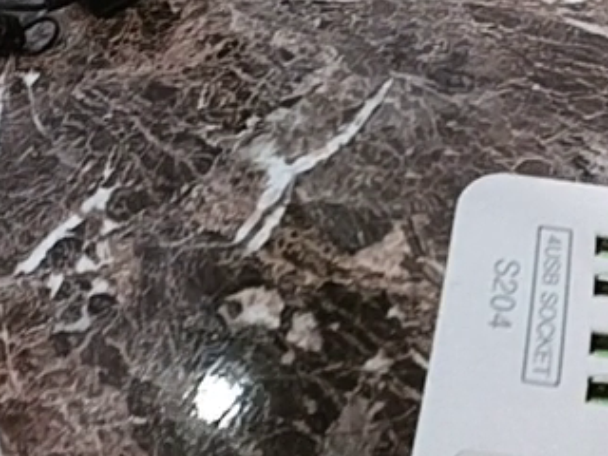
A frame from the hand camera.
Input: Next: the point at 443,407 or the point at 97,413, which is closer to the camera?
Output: The point at 443,407
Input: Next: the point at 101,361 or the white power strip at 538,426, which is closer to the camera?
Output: The white power strip at 538,426
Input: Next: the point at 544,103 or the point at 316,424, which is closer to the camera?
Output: The point at 316,424
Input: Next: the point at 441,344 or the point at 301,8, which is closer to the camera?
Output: The point at 441,344
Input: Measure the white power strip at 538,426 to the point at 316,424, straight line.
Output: 56 mm
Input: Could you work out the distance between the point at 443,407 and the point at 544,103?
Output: 109 mm
